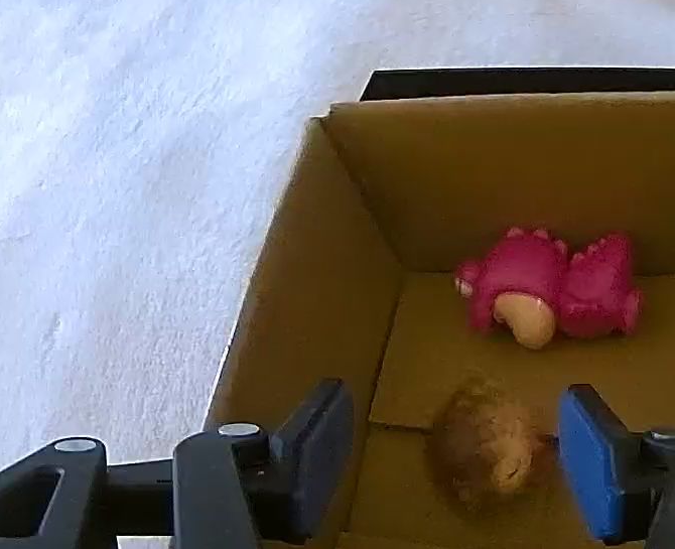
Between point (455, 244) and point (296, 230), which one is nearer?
point (296, 230)

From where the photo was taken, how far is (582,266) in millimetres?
236

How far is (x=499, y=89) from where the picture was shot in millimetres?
316

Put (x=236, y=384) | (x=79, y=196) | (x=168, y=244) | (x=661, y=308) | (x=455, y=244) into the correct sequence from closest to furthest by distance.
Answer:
(x=236, y=384)
(x=661, y=308)
(x=455, y=244)
(x=168, y=244)
(x=79, y=196)

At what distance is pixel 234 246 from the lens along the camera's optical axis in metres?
0.352

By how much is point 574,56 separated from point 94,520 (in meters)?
0.338

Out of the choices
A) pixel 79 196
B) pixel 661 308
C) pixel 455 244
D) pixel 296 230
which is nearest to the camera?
pixel 296 230

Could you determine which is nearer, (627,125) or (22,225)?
(627,125)

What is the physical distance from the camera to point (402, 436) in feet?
0.844

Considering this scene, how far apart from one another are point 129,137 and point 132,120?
1.7 cm

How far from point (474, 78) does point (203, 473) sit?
10.52 inches

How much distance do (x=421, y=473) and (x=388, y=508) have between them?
0.016 metres

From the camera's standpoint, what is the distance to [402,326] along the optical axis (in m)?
0.280

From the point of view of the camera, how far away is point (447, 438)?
0.232 metres

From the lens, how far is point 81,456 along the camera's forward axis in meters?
0.090

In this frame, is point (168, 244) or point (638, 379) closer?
point (638, 379)

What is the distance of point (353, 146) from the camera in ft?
0.793

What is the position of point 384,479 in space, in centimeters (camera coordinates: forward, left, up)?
(25.1, -1.5, -7.0)

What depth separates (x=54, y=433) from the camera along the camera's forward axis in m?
0.330

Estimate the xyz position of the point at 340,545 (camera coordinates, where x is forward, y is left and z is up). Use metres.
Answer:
(0.242, 0.001, -0.091)

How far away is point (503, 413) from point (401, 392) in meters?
0.048

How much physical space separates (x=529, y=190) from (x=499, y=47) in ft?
0.554

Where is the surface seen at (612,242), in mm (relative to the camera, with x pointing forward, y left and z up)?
(235, -90, 10)
